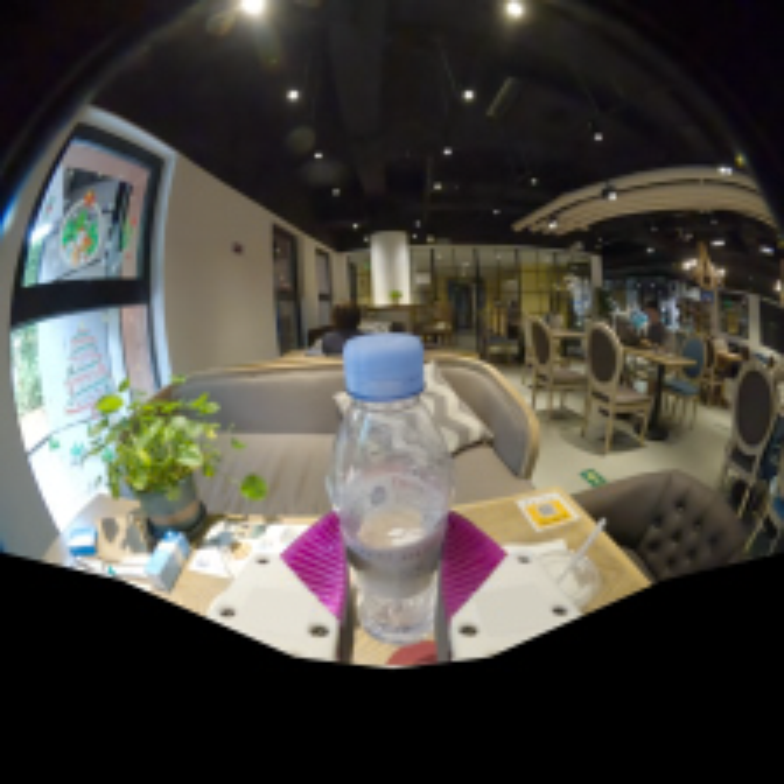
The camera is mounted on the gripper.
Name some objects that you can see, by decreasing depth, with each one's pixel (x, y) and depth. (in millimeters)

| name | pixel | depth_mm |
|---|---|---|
| green potted plant | [603, 306] | 5015 |
| wooden upholstered chair | [547, 372] | 2686 |
| wooden upholstered chair | [607, 393] | 1907 |
| gray sofa | [285, 411] | 1400 |
| gray zigzag pillow | [460, 428] | 1165 |
| yellow and white card | [547, 512] | 482 |
| wooden dining table | [600, 551] | 352 |
| clear plastic cup | [582, 582] | 217 |

